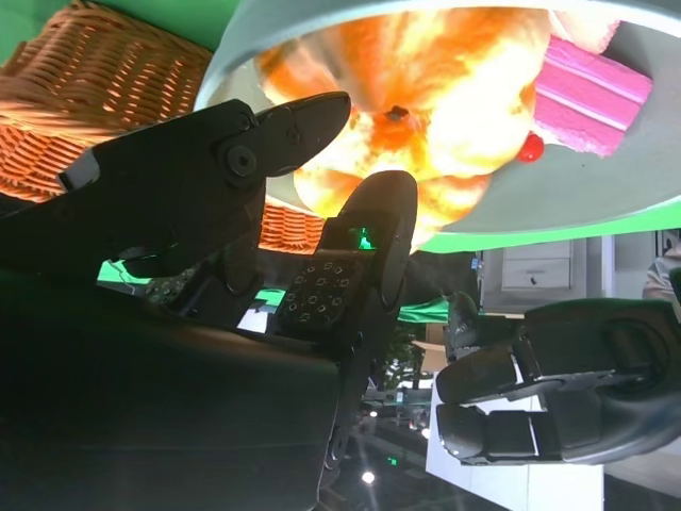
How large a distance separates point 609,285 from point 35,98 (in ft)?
6.905

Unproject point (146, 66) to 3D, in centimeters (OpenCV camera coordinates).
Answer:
(-11.0, -10.3, 22.5)

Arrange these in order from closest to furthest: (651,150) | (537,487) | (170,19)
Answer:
(651,150)
(170,19)
(537,487)

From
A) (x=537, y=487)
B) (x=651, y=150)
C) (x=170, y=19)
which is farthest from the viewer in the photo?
(x=537, y=487)

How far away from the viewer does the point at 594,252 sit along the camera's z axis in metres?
1.882

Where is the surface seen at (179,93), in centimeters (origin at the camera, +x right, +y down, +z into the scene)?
(-9.5, -9.2, 23.4)

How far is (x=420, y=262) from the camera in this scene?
1.161 metres

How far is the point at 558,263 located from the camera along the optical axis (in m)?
1.990

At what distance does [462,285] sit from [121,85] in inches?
44.78

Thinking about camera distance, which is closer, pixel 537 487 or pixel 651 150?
pixel 651 150

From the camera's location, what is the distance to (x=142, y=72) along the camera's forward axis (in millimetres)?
222

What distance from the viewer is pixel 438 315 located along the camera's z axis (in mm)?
1231

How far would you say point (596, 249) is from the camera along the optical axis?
73.97 inches

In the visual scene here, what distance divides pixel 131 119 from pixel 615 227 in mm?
554

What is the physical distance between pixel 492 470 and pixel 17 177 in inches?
109.46

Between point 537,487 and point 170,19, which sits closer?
point 170,19

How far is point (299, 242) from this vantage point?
1.431 ft

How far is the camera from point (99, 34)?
0.220 m

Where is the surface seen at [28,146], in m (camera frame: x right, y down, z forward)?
(-0.235, -0.080, 0.302)

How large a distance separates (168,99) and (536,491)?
8.859 feet

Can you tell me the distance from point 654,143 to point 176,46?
0.826 ft

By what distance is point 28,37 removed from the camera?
262 mm
